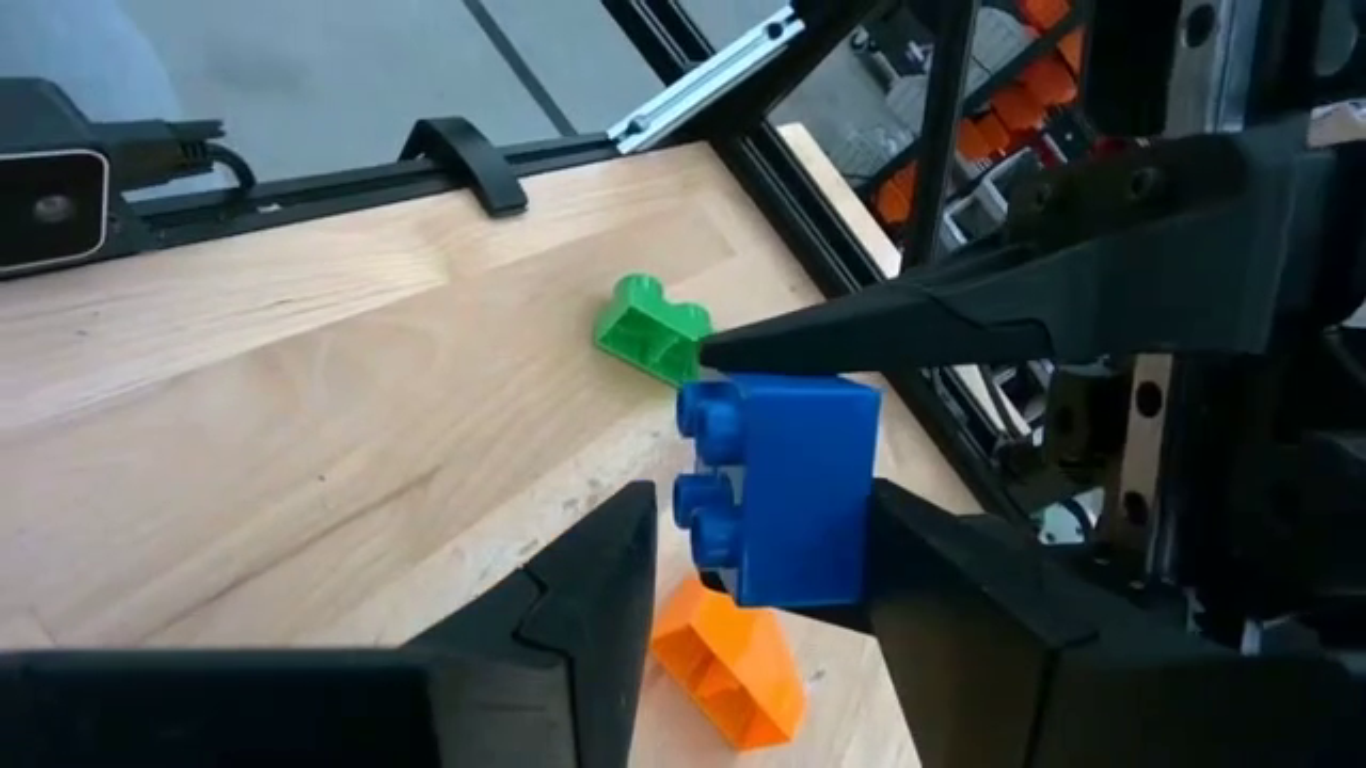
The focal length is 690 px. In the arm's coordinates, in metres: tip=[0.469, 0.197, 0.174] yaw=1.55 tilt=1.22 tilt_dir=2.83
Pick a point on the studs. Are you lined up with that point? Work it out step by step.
Studs: at (705, 502)
Spot straight below the gripper: (753, 506)
Gap right in the image ≈ -0.009 m
Gap up in the image ≈ -0.002 m
Image right, in the arm's axes = (cos(yaw), sin(yaw)) = (cos(1.55), sin(1.55)) = (0.021, 1.000)
Image up, in the arm's axes = (-sin(yaw), cos(yaw)) = (-1.000, 0.021)
Move = gap right · image right + gap up · image up = -0.009 · (0.021, 1.000) + (-0.002) · (-1.000, 0.021) = (0.002, -0.009) m
Goal = tip + move = (0.469, 0.197) + (0.002, -0.009) = (0.471, 0.188) m
Distance to move = √(0.002² + (-0.009)²) = 0.009 m
Lined up (within 0.02 m)? 0.009 < 0.02, so yes
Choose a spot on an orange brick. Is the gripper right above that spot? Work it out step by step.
Orange brick: at (726, 662)
Spot straight below the gripper: (753, 506)
Gap right in the image ≈ 0.109 m, ignoring height (the point only appears left of the landing spot because of the viewpoint)
Gap up in the image ≈ 0.044 m, ignoring height (the point only appears below the landing spot because of the viewpoint)
Image right, in the arm's axes = (cos(yaw), sin(yaw)) = (cos(1.55), sin(1.55)) = (0.021, 1.000)
Image up, in the arm's axes = (-sin(yaw), cos(yaw)) = (-1.000, 0.021)
Move = gap right · image right + gap up · image up = 0.109 · (0.021, 1.000) + 0.044 · (-1.000, 0.021) = (-0.042, 0.110) m
Goal = tip + move = (0.469, 0.197) + (-0.042, 0.110) = (0.427, 0.307) m
Distance to move = √((-0.042)² + 0.110²) = 0.118 m
Lined up (within 0.02 m)? 0.118 ≥ 0.02, so no
